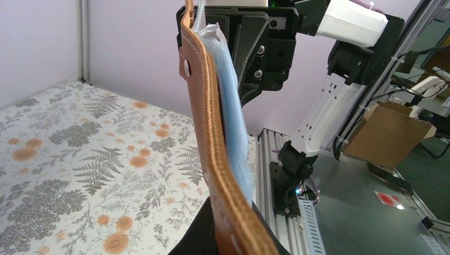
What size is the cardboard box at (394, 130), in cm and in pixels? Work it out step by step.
Real span ≈ 25.0 cm
Edge pixels: (374, 163), (409, 108)
Apparent span = √((409 - 374)² + (163 - 108)²) = 65 px
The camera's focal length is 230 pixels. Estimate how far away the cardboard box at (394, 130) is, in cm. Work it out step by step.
Distance = focal length · real span / apparent span = 230 · 25.0 / 65 = 88.5 cm
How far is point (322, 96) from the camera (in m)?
0.514
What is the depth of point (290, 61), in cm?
20.3
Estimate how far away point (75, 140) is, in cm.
58.1
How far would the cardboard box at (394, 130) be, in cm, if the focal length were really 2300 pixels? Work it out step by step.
Distance = focal length · real span / apparent span = 2300 · 25.0 / 65 = 884.6 cm
